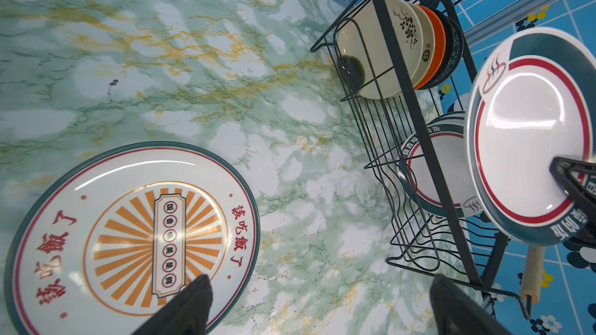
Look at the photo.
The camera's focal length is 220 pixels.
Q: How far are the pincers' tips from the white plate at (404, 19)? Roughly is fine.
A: 40 cm.
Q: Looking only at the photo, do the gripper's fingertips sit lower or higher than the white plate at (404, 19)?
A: Lower.
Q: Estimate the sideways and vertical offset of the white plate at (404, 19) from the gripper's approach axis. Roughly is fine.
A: Right 14 cm, up 11 cm.
